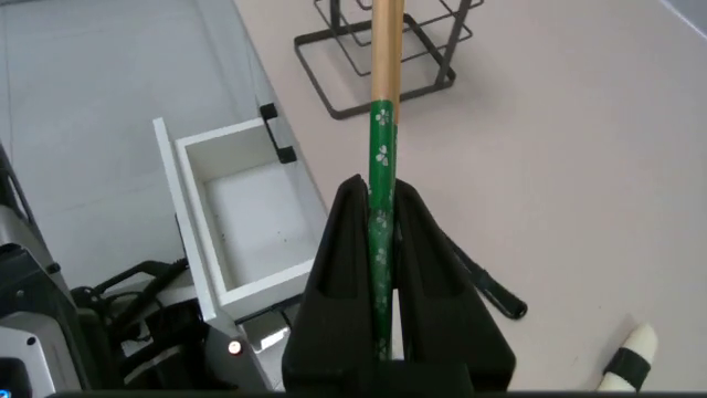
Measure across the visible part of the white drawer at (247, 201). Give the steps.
Actual span ≈ 33.2 cm
Endpoints: (228, 127), (274, 303)
Span in the image = sqrt((274 - 228)^2 + (303 - 127)^2) = 182 px
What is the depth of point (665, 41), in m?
0.498
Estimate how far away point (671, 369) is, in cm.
28.2
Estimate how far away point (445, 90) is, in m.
0.395
